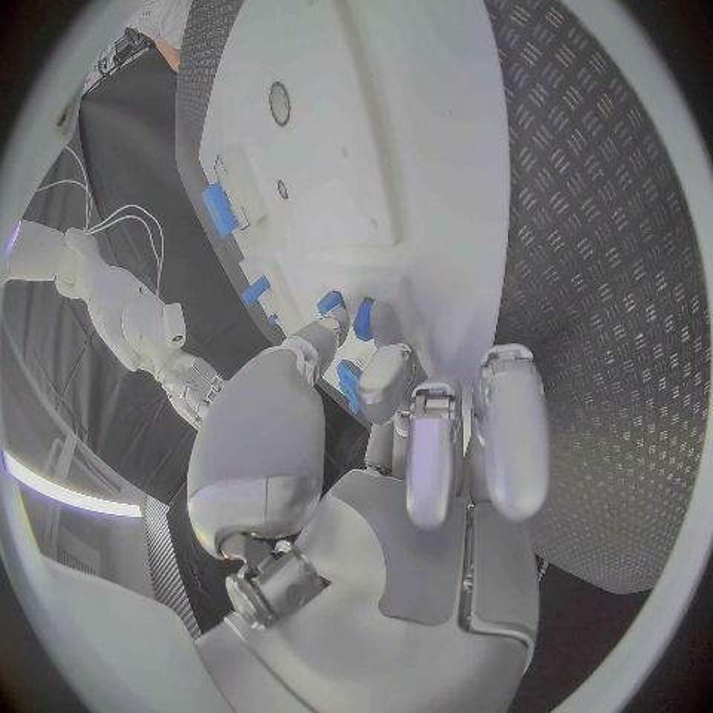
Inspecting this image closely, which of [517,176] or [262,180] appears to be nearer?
[517,176]

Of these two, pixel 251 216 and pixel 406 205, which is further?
pixel 251 216

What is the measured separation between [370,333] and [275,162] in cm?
12.4

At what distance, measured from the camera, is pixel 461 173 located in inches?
2.42

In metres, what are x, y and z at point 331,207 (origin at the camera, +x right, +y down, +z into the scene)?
(-0.017, -0.071, 0.104)

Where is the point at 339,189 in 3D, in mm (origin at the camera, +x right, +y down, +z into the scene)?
(-11, -72, 93)

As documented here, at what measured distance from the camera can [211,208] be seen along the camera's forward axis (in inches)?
7.87

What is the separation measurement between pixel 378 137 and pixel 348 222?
0.042m

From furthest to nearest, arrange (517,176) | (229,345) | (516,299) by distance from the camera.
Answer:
1. (229,345)
2. (516,299)
3. (517,176)

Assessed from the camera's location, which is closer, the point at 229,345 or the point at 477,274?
the point at 477,274

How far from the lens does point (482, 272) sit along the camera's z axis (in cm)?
8.1

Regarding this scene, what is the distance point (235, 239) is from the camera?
0.963ft

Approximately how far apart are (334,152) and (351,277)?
68 millimetres

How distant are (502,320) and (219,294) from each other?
1223mm

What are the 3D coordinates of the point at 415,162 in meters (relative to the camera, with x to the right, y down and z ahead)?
(0.023, -0.068, 0.070)

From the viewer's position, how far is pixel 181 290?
2.506 ft

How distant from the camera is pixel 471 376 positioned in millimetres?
119

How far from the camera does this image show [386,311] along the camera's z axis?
123 mm

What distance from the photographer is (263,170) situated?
5.09 inches

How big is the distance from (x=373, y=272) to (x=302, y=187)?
0.066 m

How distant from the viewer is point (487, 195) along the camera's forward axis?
0.060 meters

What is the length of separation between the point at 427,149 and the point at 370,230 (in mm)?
43

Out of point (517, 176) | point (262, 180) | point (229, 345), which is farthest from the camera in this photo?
point (229, 345)
